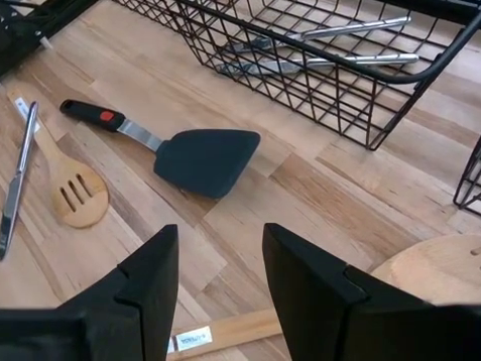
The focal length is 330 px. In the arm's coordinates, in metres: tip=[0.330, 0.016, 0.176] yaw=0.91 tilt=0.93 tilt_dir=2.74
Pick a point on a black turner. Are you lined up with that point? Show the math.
Black turner: pixel (194, 157)
Spot straight below the gripper: (285, 314)
Error right in the picture ≈ -0.070 m
Error up in the picture ≈ 0.150 m
Picture right, in the arm's axes = (cos(yaw), sin(yaw)) = (cos(0.91), sin(0.91)) = (0.614, 0.790)
Picture up, in the arm's axes = (-sin(yaw), cos(yaw)) = (-0.790, 0.614)
Move = error right * picture right + error up * picture up = -0.070 * (0.614, 0.790) + 0.150 * (-0.790, 0.614) = (-0.161, 0.037) m
Target = tip + move = (0.330, 0.016) + (-0.161, 0.037) = (0.169, 0.053) m
Length of the move = sqrt((-0.161)^2 + 0.037^2) = 0.165 m
Lined up (within 0.02 m)? 0.165 >= 0.02, so no
